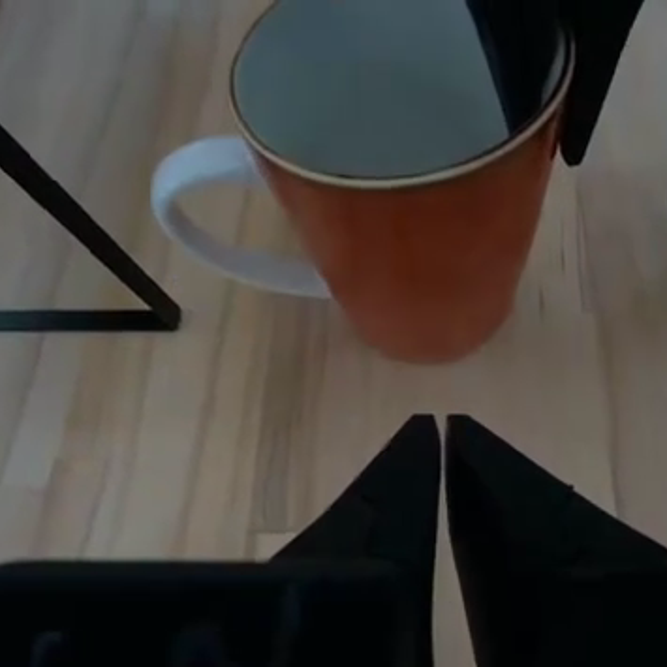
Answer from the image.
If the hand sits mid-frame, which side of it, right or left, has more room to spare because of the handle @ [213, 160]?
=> right
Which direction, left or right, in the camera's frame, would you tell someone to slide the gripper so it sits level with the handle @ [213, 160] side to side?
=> left
